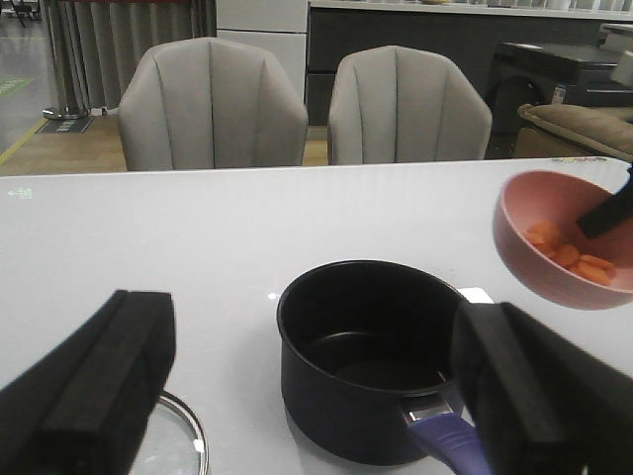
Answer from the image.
I need the actual distance from the surface at (x=7, y=198) to the surface at (x=323, y=294), not the on-screen one.
a) 56.4 cm b) 96.1 cm
a)
quick q: the surface at (x=445, y=347) under 70 cm from the cam?
a) No b) Yes
b)
The surface at (x=361, y=242) — depth?
a) 68.3 cm b) 28.1 cm c) 43.8 cm d) 18.0 cm
a)
In terms of distance from the camera, by what margin does the surface at (x=323, y=294) exceed the surface at (x=449, y=417)?
a) 5.4 cm b) 3.3 cm c) 14.9 cm d) 9.0 cm
c)
I'd like the distance from the camera to the surface at (x=346, y=284).
a) 47.2 cm b) 33.0 cm
a)
what is distance of the surface at (x=245, y=62) to the camera
a) 81.4 cm b) 130.6 cm
b)
